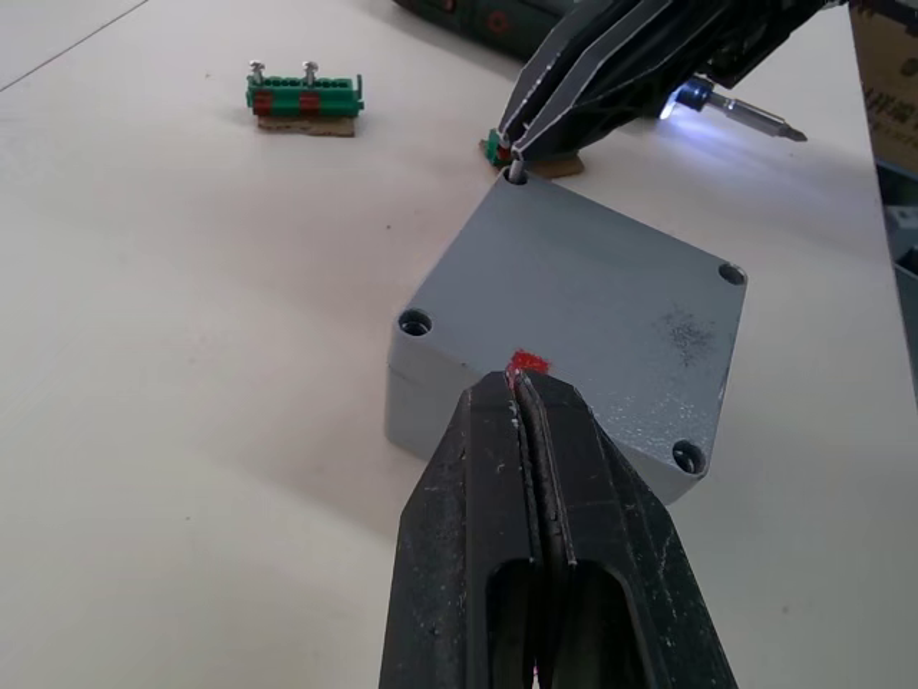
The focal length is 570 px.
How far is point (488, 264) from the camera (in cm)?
14.2
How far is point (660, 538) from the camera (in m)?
0.061
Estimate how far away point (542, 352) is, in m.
0.129
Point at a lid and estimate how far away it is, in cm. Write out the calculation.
Pixel: (603, 310)
Edges: (451, 246), (723, 382)
Apparent size = √((723 - 451)² + (382 - 246)²) = 304 px
Physical size ≈ 7.4 cm
Distance = focal length × physical size / apparent size = 570 × 7.4 / 304 = 13.9 cm
